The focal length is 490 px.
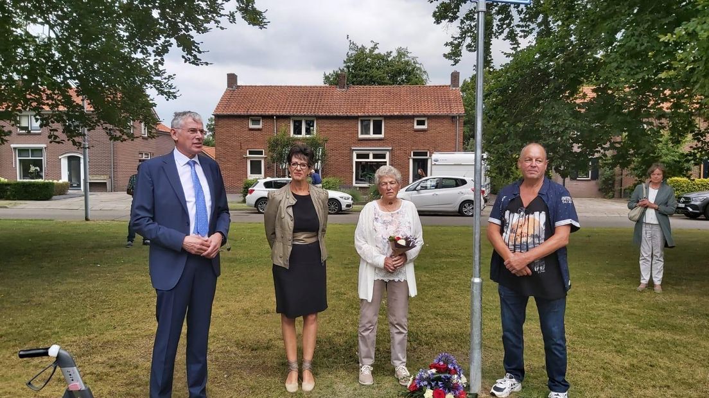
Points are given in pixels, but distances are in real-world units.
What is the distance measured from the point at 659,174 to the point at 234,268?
6641 millimetres

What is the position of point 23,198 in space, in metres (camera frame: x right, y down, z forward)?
(-17.80, -0.02, 26.25)

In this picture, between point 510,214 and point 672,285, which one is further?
point 672,285

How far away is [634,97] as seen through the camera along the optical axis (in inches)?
315

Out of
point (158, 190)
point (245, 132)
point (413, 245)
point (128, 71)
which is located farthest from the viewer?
point (245, 132)

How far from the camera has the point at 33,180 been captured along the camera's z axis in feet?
95.7

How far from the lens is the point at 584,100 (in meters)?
9.16

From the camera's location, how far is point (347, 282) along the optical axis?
740 centimetres

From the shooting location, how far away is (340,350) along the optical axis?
458cm

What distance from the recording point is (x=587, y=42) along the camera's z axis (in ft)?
28.3

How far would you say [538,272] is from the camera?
3361 millimetres

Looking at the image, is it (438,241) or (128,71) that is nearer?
(128,71)

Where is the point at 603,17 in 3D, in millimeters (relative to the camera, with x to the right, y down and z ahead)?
(4097, -2979, 8016)

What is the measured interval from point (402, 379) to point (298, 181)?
1.74 metres

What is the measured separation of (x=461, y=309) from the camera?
5.95m

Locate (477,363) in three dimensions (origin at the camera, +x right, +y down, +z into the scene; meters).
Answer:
(0.91, 1.21, 3.60)

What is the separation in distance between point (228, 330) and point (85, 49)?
5.67m

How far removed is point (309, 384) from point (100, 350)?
2143mm

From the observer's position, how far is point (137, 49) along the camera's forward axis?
8352 millimetres

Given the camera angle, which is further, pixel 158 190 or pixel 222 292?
pixel 222 292

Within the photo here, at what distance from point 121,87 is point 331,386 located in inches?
275

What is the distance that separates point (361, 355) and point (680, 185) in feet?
92.2

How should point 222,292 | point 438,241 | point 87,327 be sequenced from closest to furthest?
point 87,327 → point 222,292 → point 438,241
